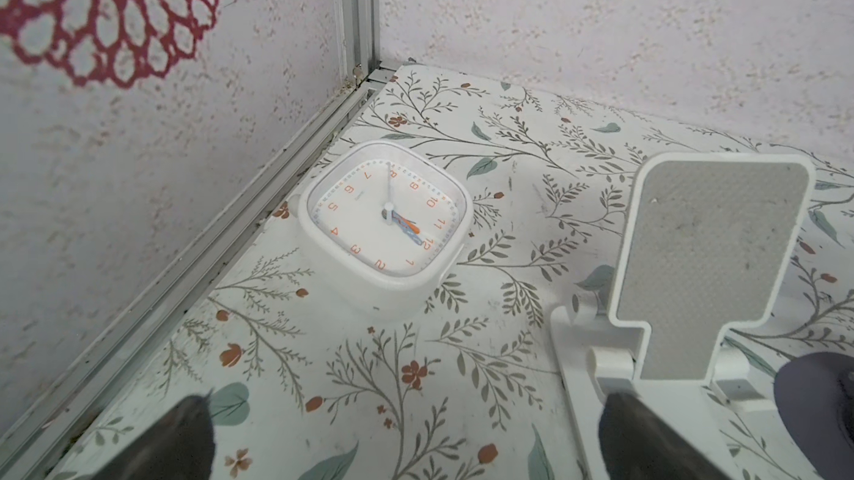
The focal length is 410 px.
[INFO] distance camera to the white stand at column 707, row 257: 0.15 m
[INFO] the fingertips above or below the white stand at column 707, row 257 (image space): below
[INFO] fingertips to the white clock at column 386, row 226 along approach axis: 0.14 m
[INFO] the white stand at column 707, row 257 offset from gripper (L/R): 0.11 m right
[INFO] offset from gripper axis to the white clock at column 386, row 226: 0.02 m left / 0.04 m down
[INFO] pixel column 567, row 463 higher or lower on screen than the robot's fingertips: lower
